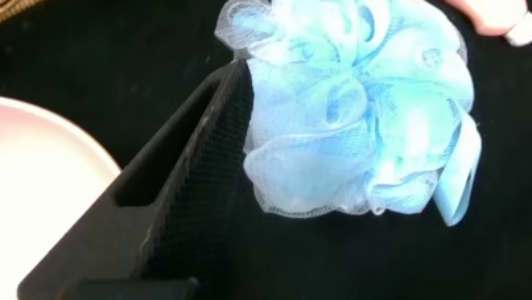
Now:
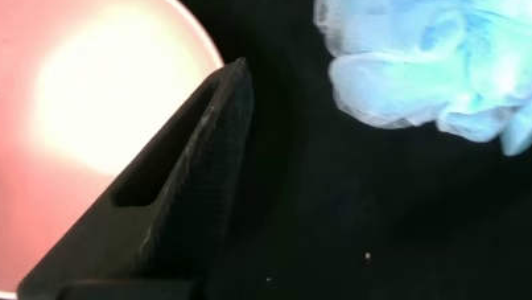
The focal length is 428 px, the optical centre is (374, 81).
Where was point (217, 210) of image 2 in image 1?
on the gripper
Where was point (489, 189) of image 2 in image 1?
[448, 275]
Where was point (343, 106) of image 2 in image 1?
[266, 202]
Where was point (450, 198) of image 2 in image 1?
[410, 296]
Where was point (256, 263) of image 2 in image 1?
out of view
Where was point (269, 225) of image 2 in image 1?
out of view
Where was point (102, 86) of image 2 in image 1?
out of view
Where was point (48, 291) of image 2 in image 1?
on the gripper
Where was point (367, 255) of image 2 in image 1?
out of view
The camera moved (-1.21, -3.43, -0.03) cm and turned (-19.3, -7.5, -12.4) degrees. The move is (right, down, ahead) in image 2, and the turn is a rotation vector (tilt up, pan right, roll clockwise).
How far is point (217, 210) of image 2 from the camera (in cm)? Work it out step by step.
In image 1: it moves with the camera, so can't triangulate
Depth ≈ 9.6 cm
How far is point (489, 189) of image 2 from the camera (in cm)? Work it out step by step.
In image 1: (448, 275)
Lens distortion: small
Corrected for the turn = (448, 275) rotated by (19.3, 7.5, 12.4) degrees = (472, 139)
Parallax in y = 139 − 189 = -50 px
Pixels from centre = 139 − 81 = 58 px
Depth = (focal length × move down − pixels from centre × move ahead) ÷ parallax = (428 × (-3.43) − 58 × (-0.03)) ÷ (-50) = (-1468.04 − (-1.74)) ÷ (-50) = -1466.3 ÷ (-50) = 29.3 cm
